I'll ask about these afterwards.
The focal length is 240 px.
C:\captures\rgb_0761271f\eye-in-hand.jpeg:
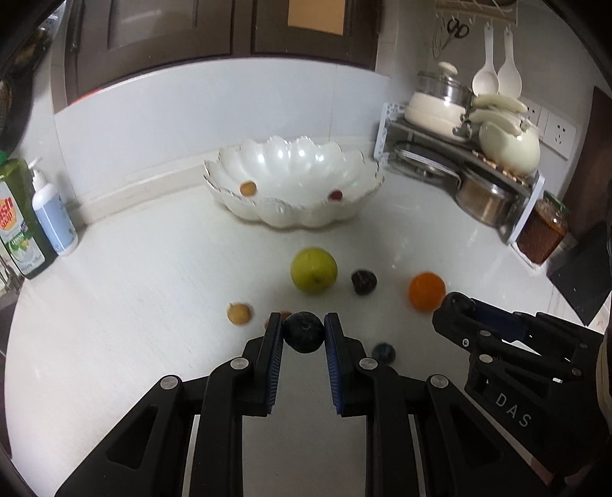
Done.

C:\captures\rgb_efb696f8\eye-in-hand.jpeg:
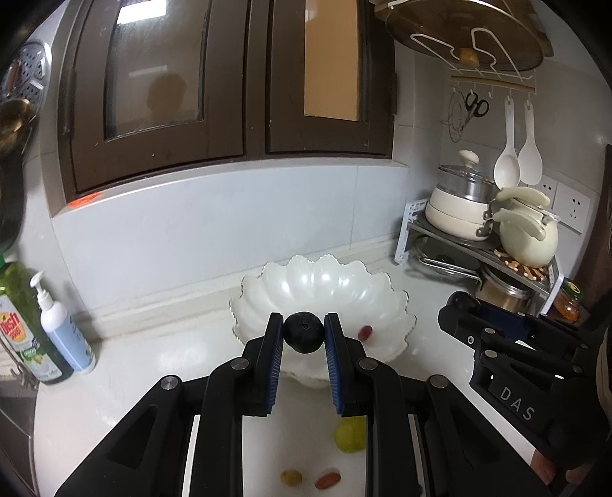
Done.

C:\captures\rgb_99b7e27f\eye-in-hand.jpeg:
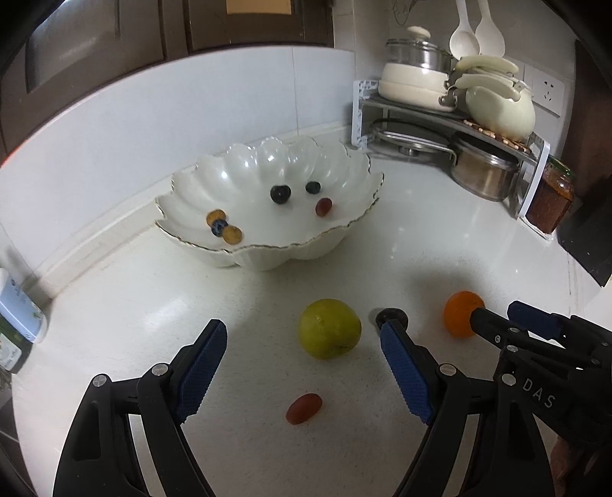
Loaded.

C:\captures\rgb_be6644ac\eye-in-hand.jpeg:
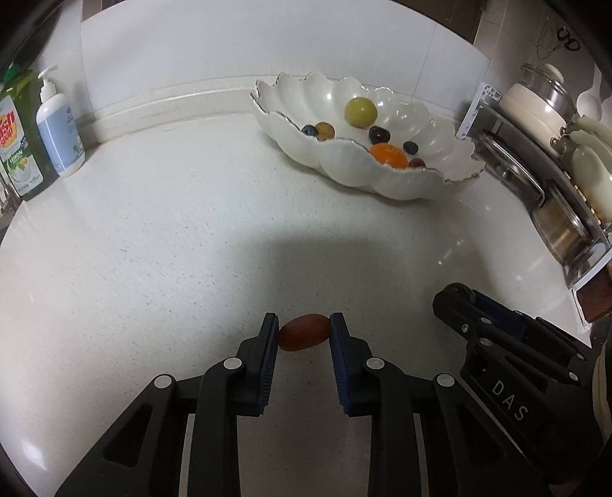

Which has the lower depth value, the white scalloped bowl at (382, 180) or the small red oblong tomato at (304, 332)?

The small red oblong tomato.

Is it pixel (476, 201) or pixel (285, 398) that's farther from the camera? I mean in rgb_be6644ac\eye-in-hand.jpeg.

Pixel (476, 201).

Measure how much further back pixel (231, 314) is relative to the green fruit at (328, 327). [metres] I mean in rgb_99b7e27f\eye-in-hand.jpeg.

Approximately 0.058m.

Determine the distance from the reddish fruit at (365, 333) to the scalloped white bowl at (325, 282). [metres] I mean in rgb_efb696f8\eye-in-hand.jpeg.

Approximately 0.138m.

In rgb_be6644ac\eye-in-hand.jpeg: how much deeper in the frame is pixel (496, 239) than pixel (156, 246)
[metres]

Approximately 0.067m.

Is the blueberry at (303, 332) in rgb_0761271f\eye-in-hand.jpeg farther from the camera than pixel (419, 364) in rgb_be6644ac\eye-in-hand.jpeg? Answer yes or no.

No.

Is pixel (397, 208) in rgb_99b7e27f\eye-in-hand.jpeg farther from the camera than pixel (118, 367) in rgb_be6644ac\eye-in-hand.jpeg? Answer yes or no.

Yes.

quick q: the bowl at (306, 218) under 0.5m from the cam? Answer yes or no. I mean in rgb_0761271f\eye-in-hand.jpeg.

Yes.

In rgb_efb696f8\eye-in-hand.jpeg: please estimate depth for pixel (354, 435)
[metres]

Approximately 0.196m.

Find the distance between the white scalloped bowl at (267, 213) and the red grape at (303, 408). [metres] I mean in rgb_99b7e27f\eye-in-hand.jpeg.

Approximately 0.247m.

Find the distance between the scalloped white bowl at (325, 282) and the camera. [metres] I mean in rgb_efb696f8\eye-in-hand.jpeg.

Approximately 0.461m.

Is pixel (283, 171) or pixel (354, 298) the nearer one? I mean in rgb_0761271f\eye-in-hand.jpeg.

Pixel (354, 298).

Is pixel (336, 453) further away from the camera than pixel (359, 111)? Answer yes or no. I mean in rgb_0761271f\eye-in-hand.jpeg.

No.

